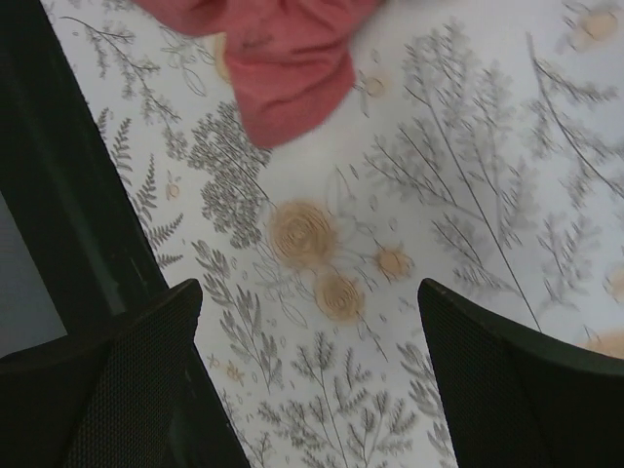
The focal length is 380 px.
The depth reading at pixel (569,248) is 7 in.
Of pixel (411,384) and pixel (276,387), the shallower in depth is pixel (411,384).
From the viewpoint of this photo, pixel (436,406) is 8 in away.
